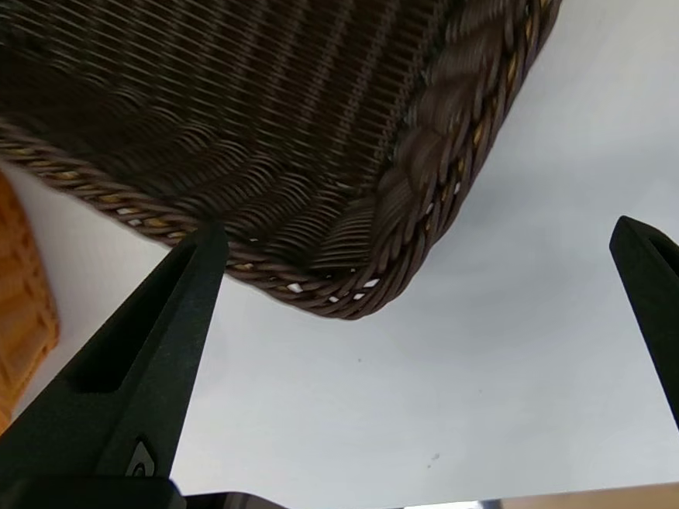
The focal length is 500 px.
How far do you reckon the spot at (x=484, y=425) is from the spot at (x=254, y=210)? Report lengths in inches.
about 8.4 inches
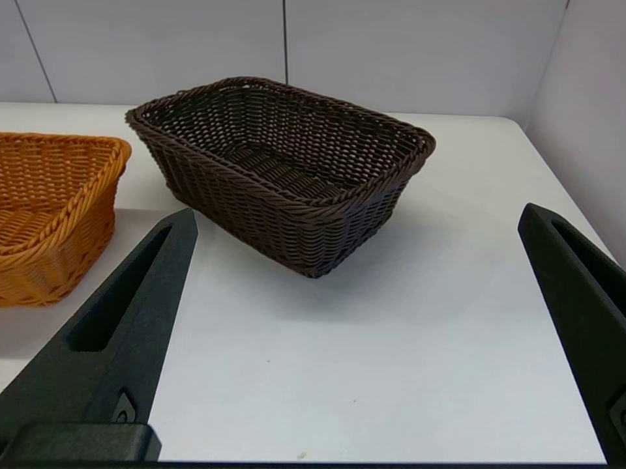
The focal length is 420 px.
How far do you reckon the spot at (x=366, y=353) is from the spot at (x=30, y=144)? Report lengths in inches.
about 15.5 inches
